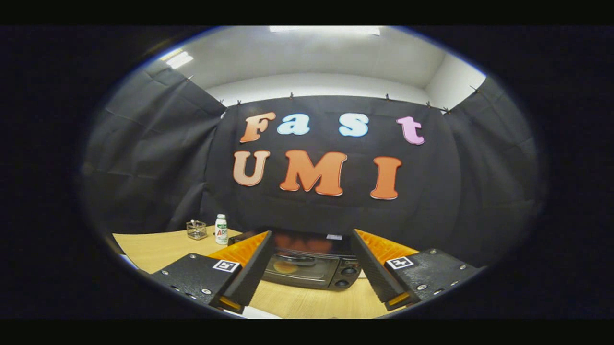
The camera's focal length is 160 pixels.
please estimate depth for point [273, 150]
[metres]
Point [273, 150] sits about 0.987 m away.
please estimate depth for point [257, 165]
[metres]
Point [257, 165] sits about 0.986 m away.
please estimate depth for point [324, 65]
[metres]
Point [324, 65] sits about 1.576 m away.
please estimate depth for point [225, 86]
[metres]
Point [225, 86] sits about 1.923 m away.
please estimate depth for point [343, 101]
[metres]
Point [343, 101] sits about 0.972 m away.
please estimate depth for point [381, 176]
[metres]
Point [381, 176] sits about 0.842 m away.
